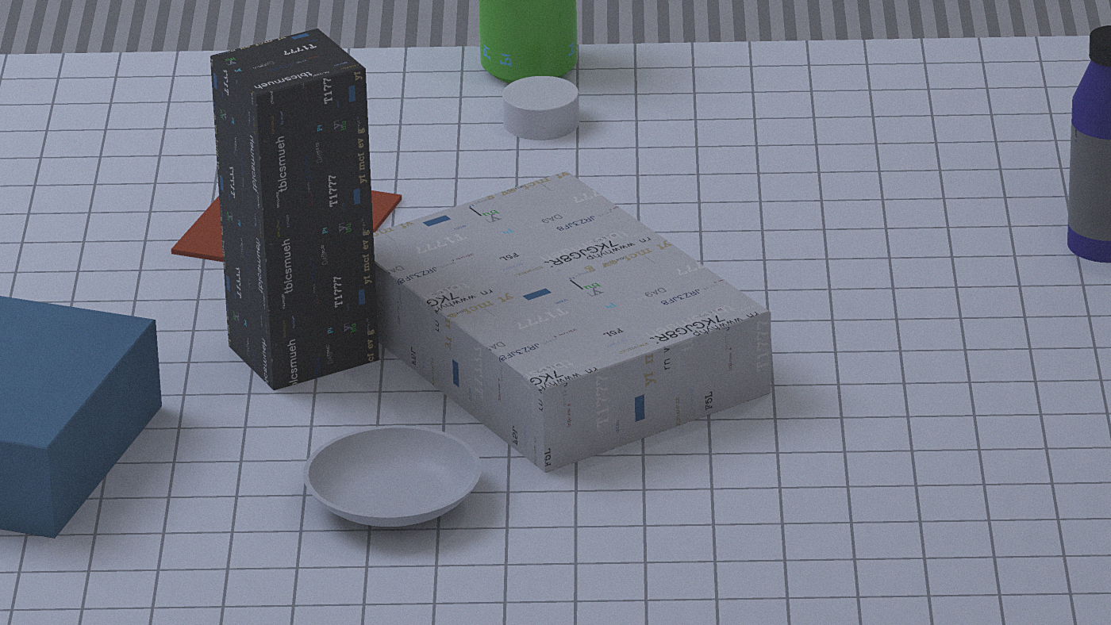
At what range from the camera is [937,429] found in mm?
2669

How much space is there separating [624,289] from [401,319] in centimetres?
13.2

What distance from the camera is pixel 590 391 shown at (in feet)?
8.627

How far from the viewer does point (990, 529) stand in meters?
2.575

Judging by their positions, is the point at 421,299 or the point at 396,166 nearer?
the point at 421,299

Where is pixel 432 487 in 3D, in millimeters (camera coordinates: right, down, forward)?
(-68, 97, 2618)

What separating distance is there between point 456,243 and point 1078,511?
16.20 inches

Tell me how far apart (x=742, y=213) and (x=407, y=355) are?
0.269m

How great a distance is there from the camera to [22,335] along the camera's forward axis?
105.00 inches

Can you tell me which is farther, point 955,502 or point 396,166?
point 396,166

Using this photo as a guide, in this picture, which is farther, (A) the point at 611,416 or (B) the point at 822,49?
(B) the point at 822,49

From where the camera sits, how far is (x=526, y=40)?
3037 mm

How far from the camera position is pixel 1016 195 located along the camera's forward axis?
114.65 inches

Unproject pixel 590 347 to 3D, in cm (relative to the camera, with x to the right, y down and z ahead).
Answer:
(2.0, 1.9, 264.9)

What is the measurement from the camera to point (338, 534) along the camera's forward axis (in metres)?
2.585

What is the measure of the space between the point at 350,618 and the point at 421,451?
157mm

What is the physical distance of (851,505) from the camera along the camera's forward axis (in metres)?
2.599
